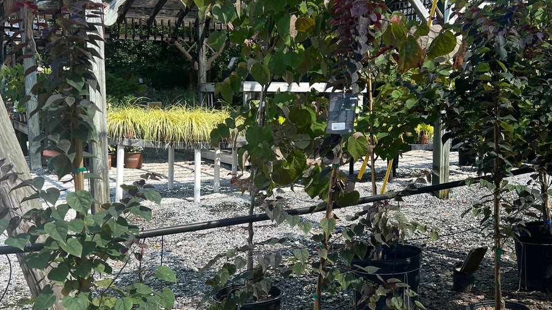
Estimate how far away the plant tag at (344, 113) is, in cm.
203.1
